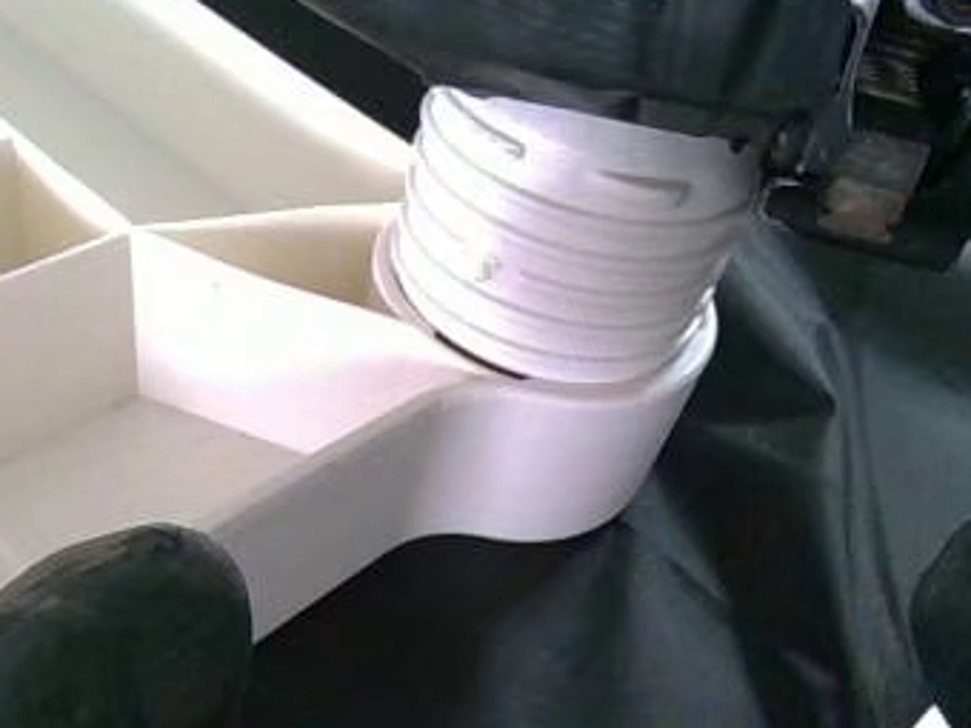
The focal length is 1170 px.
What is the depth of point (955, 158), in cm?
11.8
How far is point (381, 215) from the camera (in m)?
0.193
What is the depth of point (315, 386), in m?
0.179
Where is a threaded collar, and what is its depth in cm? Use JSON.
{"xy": [549, 249], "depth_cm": 15.6}
